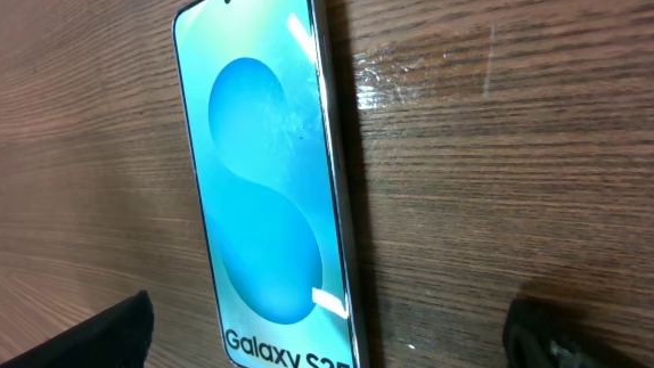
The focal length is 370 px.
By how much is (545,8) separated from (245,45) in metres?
0.09

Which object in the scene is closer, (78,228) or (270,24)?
(270,24)

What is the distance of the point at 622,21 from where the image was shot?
0.07 m

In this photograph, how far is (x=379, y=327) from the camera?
0.395 ft

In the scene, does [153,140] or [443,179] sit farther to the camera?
[153,140]

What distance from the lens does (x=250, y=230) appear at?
0.14 m

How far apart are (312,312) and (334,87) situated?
7.4cm

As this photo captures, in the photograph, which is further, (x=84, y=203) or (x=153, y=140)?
(x=84, y=203)

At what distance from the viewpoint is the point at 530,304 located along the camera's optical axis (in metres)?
0.09

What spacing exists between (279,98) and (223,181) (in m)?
0.04

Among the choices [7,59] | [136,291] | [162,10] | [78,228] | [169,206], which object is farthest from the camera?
[7,59]

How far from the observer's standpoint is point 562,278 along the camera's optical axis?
0.291 feet

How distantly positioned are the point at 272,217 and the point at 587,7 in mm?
103

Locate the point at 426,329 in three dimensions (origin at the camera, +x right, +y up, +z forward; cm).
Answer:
(3.0, -4.4, 11.1)

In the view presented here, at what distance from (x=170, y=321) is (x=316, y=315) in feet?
0.36

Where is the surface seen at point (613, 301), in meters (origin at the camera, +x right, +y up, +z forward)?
(0.066, -0.027, 0.084)

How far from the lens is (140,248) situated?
198 mm

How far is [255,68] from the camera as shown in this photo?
121 mm

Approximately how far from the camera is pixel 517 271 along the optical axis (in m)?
0.09

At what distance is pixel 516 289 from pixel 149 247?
0.565 ft

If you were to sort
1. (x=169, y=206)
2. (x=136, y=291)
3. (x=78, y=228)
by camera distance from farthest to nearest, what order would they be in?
(x=78, y=228), (x=136, y=291), (x=169, y=206)

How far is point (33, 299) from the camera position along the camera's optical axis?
12.14 inches

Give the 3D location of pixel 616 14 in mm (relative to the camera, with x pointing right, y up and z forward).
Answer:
(60, 35, 75)
